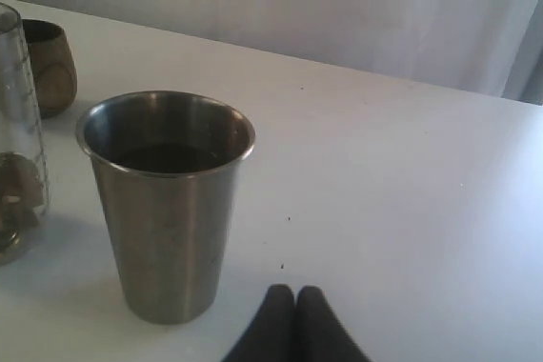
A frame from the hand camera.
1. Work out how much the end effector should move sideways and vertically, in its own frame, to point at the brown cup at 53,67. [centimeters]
Move 21.8 centimeters left and 4.2 centimeters up.
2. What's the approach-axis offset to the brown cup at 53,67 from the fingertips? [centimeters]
About 36.2 centimeters along the axis.
